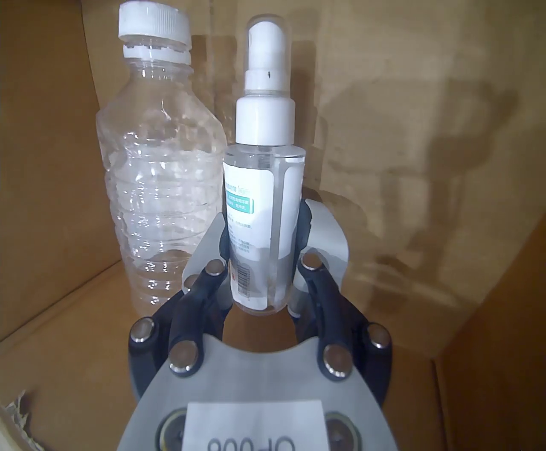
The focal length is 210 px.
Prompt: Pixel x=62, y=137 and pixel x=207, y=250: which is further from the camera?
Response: It's pixel x=62, y=137.

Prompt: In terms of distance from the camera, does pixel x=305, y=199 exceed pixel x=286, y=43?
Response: Yes.

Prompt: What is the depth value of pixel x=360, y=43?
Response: Somewhere near 3.2 inches.

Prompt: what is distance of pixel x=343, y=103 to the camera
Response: I'd say 3.6 inches.

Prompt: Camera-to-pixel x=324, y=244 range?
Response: Looks like 3.6 inches.

